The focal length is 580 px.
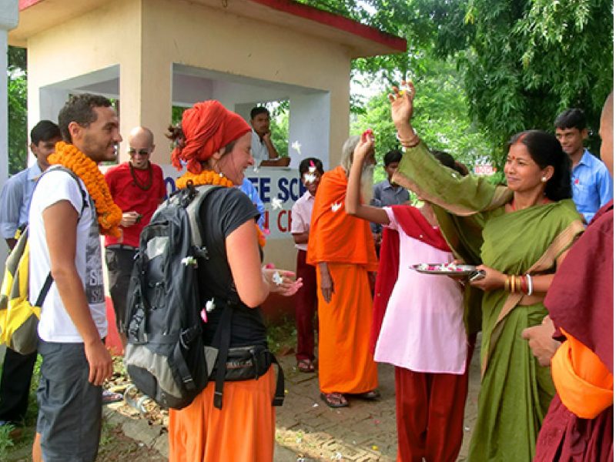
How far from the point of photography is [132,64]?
17.7 feet

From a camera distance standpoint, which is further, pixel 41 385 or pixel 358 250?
pixel 358 250

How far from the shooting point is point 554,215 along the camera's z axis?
264cm

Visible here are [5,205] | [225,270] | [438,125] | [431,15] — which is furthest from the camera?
[438,125]

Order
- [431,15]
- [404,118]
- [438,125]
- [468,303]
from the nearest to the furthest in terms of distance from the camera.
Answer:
[404,118], [468,303], [431,15], [438,125]

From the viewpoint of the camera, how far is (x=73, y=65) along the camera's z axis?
6.13m

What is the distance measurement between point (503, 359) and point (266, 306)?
395 centimetres

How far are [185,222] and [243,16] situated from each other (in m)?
4.56

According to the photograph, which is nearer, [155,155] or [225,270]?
[225,270]

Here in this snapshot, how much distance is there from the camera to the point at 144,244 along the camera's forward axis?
2240mm

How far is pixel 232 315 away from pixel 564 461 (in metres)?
1.18

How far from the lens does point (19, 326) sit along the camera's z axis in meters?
2.46

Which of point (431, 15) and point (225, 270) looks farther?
point (431, 15)

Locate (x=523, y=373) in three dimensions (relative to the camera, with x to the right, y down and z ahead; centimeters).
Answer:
(100, 66, 267)

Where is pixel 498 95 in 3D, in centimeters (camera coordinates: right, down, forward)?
(259, -184, 784)

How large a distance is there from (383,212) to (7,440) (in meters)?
2.78

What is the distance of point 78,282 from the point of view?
2.23m

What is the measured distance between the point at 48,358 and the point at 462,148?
54.2 ft

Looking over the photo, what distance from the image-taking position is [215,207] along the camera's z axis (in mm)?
2082

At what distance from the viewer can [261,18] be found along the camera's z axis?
241 inches

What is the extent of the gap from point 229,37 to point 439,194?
395cm

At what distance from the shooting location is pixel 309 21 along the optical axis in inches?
245

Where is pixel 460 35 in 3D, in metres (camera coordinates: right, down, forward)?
(2.30, -2.95, 8.68)
